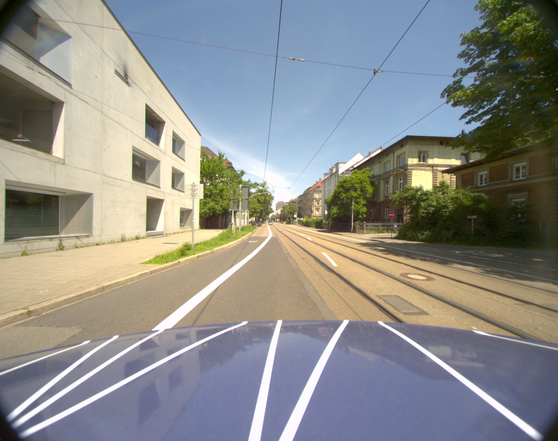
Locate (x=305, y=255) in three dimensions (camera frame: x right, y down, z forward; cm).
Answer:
(120, 154, 930)

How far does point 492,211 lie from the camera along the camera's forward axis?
1345 centimetres

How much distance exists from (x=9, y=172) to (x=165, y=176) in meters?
10.2

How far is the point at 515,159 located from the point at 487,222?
618cm

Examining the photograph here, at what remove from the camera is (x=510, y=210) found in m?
13.9

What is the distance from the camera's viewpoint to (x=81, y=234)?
31.4ft

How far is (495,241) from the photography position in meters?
13.6

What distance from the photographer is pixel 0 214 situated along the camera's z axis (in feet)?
21.4

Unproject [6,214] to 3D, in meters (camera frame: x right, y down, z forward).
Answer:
(-9.85, -0.30, 7.07)

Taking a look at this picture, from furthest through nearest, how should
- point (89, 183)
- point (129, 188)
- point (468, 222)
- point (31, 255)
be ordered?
point (468, 222) → point (129, 188) → point (89, 183) → point (31, 255)

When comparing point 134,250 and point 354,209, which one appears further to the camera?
point 354,209

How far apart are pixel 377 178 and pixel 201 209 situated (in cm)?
2860

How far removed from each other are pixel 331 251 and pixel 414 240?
11.3 metres

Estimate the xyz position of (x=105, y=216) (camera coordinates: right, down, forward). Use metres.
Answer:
(-9.55, -0.31, 10.73)

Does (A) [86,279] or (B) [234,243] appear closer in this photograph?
(A) [86,279]

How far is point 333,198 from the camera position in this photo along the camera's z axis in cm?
3356

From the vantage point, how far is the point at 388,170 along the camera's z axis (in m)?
31.2

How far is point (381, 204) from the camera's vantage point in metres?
33.1

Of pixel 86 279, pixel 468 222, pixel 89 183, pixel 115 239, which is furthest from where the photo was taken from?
pixel 468 222

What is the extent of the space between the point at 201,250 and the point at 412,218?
1896 centimetres

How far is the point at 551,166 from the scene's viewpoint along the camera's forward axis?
44.8ft

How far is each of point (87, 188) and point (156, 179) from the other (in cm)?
628

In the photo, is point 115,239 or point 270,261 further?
point 115,239
